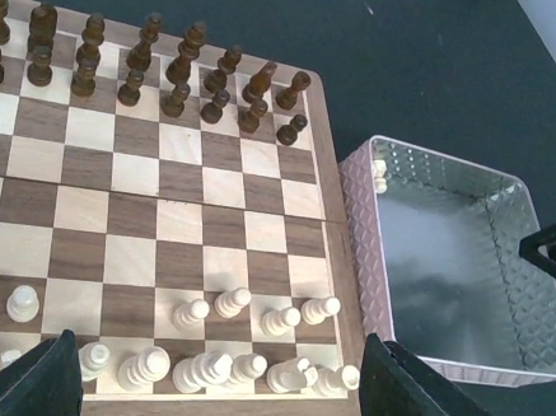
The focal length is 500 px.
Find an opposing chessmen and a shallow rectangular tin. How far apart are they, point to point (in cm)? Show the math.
Opposing chessmen: at (289, 132), depth ≈ 37.4 cm
Shallow rectangular tin: at (448, 289), depth ≈ 41.1 cm
Gap in the image plane ≈ 18.5 cm
Depth gap = 41.1 - 37.4 = 3.7 cm
Straight-line distance = √(gap in the image plane² + depth gap²) = √(18.5² + 3.7²) = 18.9 cm
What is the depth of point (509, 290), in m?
0.429
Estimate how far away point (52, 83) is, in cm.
32.7
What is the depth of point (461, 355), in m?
0.386
